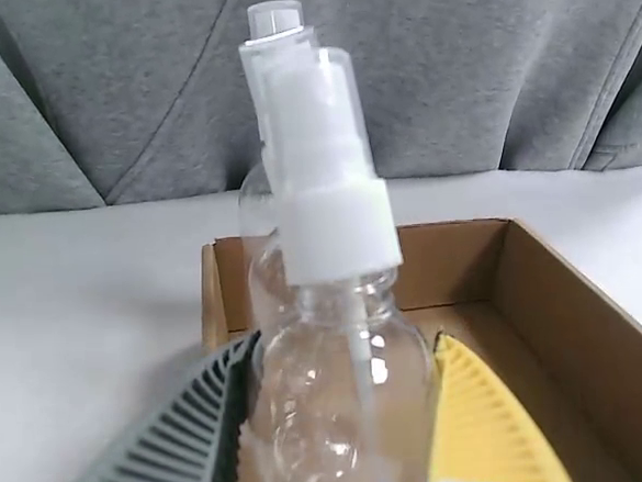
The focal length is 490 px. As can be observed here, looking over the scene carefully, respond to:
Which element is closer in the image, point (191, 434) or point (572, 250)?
point (191, 434)

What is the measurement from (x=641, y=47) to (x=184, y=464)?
0.433 meters

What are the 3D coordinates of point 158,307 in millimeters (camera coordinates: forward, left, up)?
(287, 94, -39)

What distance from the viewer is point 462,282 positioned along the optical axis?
0.280m

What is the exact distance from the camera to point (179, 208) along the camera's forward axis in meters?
0.388

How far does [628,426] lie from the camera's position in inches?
7.70

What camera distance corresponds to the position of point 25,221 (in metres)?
0.370

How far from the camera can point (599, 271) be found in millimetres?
328

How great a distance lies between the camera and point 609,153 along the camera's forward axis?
43.5 cm

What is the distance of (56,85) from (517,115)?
358 millimetres

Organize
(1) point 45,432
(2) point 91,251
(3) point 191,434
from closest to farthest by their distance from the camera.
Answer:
1. (3) point 191,434
2. (1) point 45,432
3. (2) point 91,251

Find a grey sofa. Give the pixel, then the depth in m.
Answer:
[458,81], 0.384 m

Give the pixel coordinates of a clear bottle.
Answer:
(337, 346)

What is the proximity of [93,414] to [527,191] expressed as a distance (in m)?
0.360

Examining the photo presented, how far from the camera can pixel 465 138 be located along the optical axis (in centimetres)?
41.3

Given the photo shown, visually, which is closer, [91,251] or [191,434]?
[191,434]

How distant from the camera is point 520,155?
0.444 m

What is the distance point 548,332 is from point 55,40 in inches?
13.18

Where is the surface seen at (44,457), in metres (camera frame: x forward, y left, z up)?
(0.200, 0.112, -0.088)
